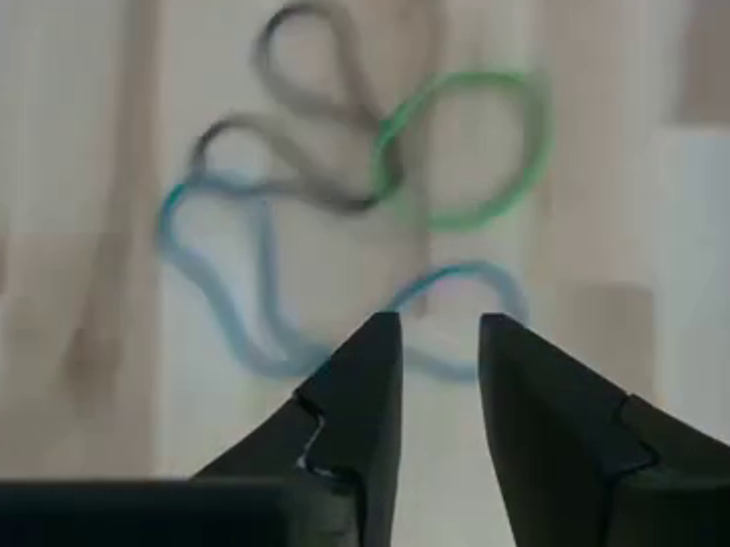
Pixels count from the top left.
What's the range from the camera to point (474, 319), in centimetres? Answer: The depth is 21.4cm.
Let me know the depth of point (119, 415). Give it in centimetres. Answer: Roughly 22.2cm.
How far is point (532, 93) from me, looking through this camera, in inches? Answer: Close to 8.6in.
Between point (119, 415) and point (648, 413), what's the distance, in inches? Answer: roughly 7.5in
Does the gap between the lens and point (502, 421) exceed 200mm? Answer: no
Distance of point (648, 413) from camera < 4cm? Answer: no
